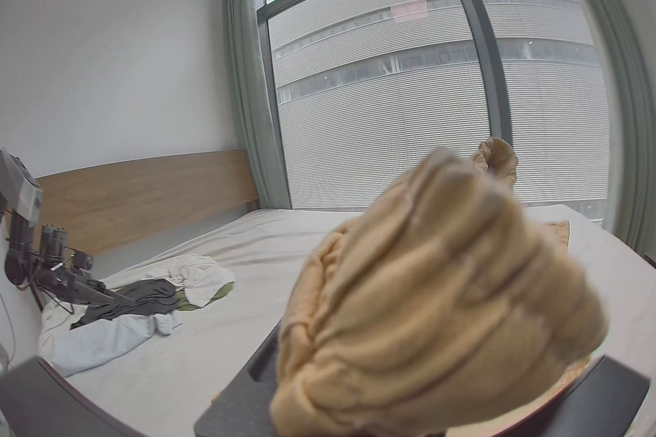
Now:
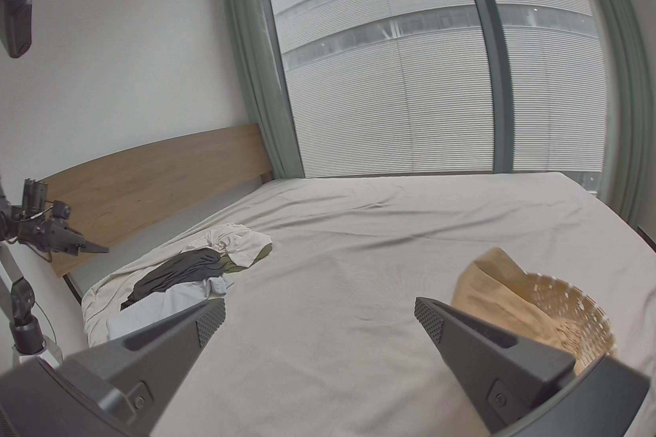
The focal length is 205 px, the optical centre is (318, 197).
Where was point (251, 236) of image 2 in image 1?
[212, 271]
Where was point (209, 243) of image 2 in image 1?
[168, 274]
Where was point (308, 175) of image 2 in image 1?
[295, 206]
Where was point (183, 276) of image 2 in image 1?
[132, 307]
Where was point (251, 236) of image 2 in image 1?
[213, 271]
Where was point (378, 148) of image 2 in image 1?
[368, 180]
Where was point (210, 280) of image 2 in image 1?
[156, 317]
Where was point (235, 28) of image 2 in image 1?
[231, 53]
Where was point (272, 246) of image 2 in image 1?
[233, 285]
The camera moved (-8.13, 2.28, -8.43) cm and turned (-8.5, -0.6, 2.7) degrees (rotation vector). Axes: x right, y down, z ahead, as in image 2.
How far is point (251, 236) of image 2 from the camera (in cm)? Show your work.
Same point in image 1: (213, 271)
Lens distortion: too large to triangulate
Estimated depth ~ 71.3 cm
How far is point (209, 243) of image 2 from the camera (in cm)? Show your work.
Same point in image 1: (168, 274)
Lens distortion: too large to triangulate
Estimated depth ~ 70.0 cm
